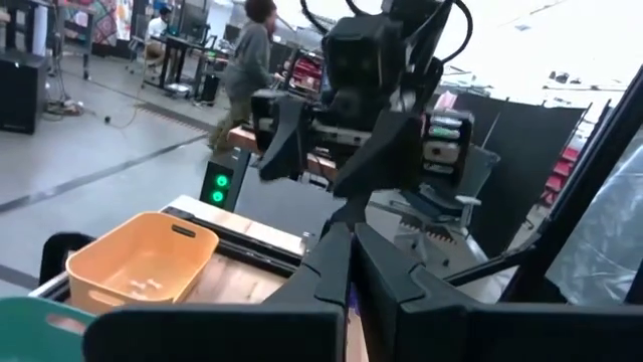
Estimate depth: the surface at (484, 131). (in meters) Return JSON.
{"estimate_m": 3.91}
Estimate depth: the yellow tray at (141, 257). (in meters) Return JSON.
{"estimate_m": 0.56}
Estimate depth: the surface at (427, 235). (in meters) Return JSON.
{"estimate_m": 3.32}
